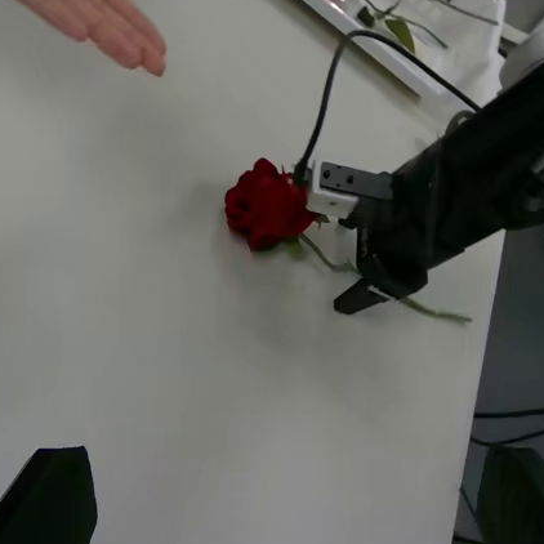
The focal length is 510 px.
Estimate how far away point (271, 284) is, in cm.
46.5
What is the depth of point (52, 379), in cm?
33.6
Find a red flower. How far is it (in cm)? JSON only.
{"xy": [264, 206], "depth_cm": 44.3}
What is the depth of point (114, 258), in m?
0.402
